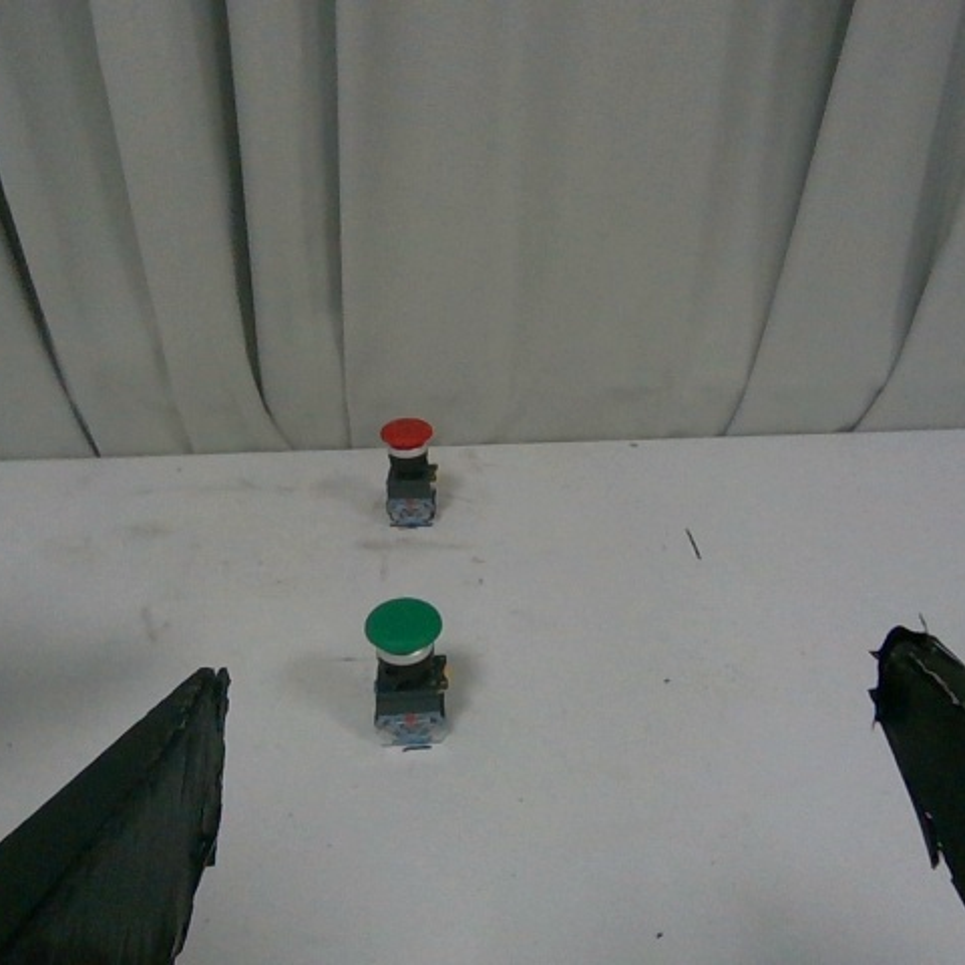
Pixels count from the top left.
the green button seen at 403,624 L/R - Left
